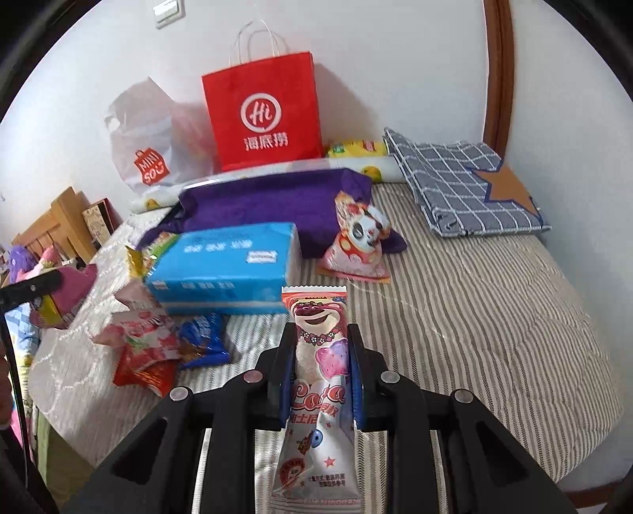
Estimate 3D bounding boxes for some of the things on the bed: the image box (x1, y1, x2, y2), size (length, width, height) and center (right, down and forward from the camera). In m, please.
blue snack packet: [178, 313, 230, 369], [0.053, 0.051, 0.017], [-0.108, 0.080, 0.200] m

